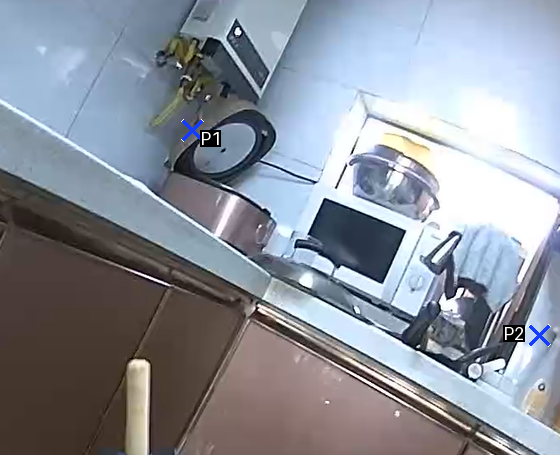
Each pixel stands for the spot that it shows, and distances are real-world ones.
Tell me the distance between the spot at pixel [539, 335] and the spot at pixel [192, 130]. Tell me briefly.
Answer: About 1.09 m.
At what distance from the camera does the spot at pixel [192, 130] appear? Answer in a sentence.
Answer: Its depth is about 1.42 m.
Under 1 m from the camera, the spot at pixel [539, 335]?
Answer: No
